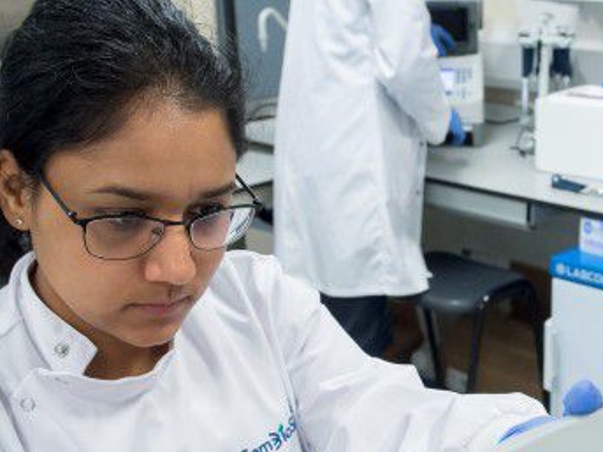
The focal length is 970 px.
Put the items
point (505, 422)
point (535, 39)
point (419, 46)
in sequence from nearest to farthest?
point (505, 422)
point (419, 46)
point (535, 39)

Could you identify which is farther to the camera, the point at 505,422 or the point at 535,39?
the point at 535,39

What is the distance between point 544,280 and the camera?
138 inches

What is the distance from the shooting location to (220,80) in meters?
0.95

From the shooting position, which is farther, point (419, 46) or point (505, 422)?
point (419, 46)

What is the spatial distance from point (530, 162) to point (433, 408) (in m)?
1.84

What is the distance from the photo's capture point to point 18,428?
931mm

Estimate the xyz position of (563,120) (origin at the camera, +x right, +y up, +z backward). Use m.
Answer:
(0.71, 0.28, -2.64)

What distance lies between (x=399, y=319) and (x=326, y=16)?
1.53 metres

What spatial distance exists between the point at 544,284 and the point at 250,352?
2558 millimetres

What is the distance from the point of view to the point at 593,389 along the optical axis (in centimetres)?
66

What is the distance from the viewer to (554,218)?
3.41 m

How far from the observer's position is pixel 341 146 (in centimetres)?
252

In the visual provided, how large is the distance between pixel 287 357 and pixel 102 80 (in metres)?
0.46

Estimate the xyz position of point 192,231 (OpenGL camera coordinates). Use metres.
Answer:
(-0.10, 0.00, -0.88)

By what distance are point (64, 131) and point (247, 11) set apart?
3.92 metres

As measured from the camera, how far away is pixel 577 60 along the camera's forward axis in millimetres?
3211

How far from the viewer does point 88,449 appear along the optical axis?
0.95 metres

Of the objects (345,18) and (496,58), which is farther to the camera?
(496,58)

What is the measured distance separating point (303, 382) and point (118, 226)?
411mm

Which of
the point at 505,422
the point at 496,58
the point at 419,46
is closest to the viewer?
the point at 505,422

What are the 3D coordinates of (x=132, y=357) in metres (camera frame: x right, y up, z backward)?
(-0.18, -0.14, -1.04)

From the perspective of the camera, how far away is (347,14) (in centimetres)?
247
